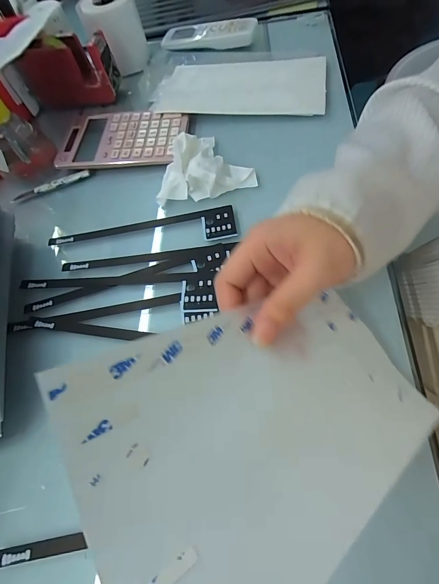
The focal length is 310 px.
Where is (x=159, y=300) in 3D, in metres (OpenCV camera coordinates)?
(-0.061, 0.009, 0.318)

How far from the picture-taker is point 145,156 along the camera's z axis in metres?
0.40

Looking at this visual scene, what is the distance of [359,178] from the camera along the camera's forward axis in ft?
0.69

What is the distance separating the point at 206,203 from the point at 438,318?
0.878ft

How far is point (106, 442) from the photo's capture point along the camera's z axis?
0.14 metres

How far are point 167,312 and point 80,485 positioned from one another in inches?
7.59

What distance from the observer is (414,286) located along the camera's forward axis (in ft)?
1.09

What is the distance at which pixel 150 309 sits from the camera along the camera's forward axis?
0.32 m

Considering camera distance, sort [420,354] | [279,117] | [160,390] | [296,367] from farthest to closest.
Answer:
1. [279,117]
2. [420,354]
3. [296,367]
4. [160,390]

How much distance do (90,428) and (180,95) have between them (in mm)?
475

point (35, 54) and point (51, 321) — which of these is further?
point (35, 54)

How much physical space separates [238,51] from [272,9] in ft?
0.40

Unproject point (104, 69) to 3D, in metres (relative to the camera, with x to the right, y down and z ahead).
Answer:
(-0.168, -0.325, 0.457)

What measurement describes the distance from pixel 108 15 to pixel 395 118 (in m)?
0.47

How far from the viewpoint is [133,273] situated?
1.106 ft

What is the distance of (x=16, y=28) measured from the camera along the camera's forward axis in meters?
0.51

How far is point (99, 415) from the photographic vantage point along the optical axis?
5.41 inches

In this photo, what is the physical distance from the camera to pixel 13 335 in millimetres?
320

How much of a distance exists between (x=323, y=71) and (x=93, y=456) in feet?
1.75

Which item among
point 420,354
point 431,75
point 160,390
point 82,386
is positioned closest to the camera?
point 82,386

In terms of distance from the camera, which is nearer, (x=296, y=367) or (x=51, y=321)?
(x=296, y=367)

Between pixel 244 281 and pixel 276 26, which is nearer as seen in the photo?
pixel 244 281

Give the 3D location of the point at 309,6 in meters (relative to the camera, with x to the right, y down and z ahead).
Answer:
(0.153, -0.490, 0.536)
